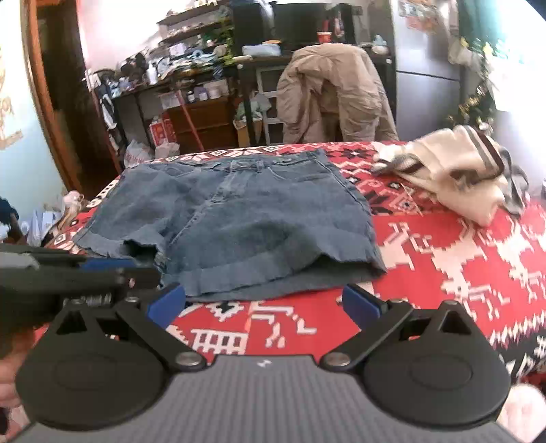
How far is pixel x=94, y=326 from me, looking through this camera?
Estimated at 6.1 centimeters.
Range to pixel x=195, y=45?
161.2 centimeters or so.
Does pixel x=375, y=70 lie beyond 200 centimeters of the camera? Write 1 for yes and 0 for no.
0
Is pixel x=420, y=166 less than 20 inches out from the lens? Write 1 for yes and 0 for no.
1
